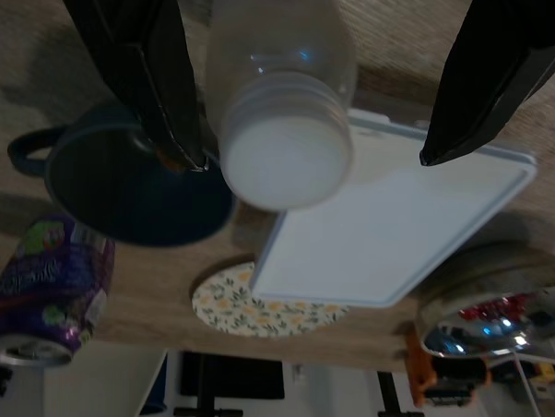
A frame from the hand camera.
How far is point (249, 351) from where the picture was taken, in inches? Tell me briefly. That's 21.7 inches.
How much distance lies between point (249, 351) and point (60, 90), point to point, in inches? Tell me briefly. approx 17.6 inches
Depth-wise, point (297, 97) or point (516, 181): which comes first? Tell me briefly. The nearer one is point (297, 97).
What is the depth value of point (429, 308), in inches? Tell me briefly. 14.1 inches or so.
Say the depth of point (482, 180). Answer in inches. Tell me briefly. It's 8.8 inches away.
depth of point (14, 96)
Answer in inches. Tell me briefly. Roughly 8.6 inches from the viewpoint.
is point (60, 90) further away than 21 inches from cam
(Y/N) N
How far are point (516, 181) and point (429, 308) from each other, in inches? Tell me briefly. Around 6.9 inches.
